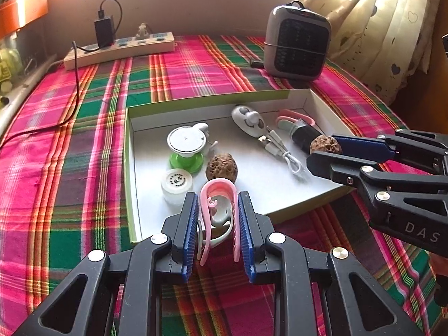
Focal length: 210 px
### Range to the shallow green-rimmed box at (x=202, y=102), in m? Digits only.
0.231

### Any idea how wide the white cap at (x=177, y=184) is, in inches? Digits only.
1.0

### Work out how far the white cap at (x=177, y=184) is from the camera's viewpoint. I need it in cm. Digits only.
16.4

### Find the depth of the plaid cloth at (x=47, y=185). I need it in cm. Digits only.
16.7

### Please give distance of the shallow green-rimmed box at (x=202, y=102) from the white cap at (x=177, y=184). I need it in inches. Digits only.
4.1

